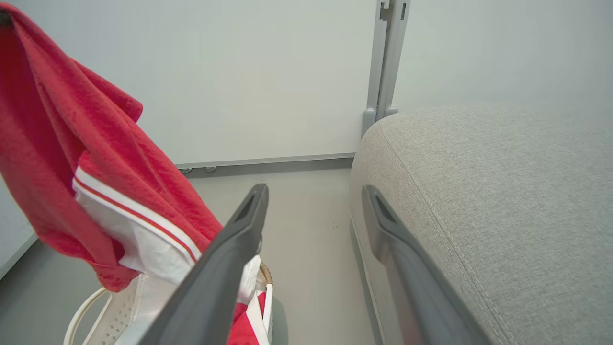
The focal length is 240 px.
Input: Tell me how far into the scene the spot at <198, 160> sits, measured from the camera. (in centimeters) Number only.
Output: 79
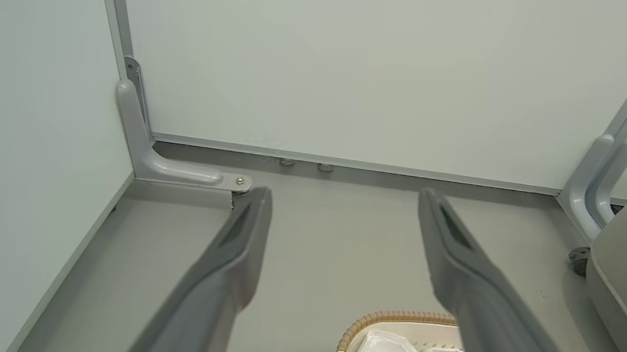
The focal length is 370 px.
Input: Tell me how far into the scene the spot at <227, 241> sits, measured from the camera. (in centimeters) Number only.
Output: 9
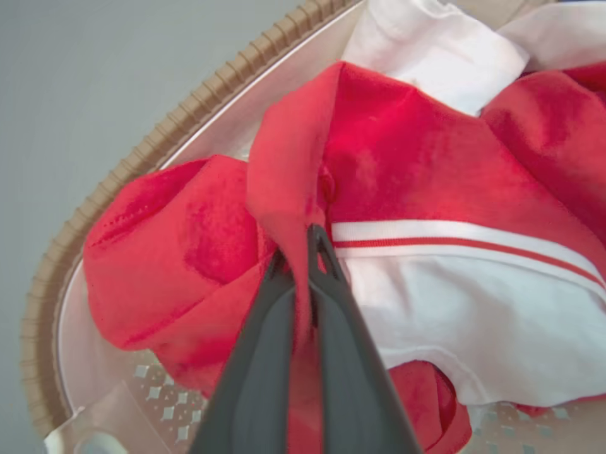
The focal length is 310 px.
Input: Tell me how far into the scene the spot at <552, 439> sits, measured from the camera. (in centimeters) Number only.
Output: 15
